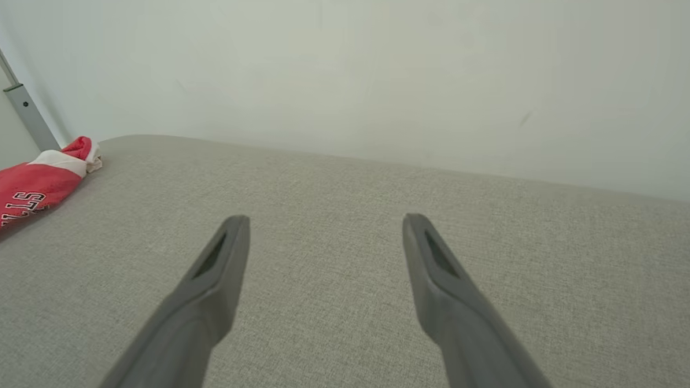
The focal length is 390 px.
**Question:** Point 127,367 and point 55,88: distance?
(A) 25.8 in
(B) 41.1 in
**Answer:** (B) 41.1 in

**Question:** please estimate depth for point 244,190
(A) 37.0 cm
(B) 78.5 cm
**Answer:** (A) 37.0 cm

